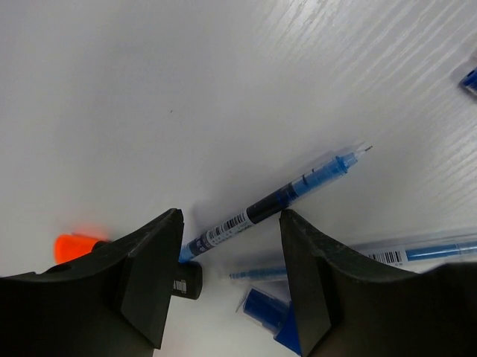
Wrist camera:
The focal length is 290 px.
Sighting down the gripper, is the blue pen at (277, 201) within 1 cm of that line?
No
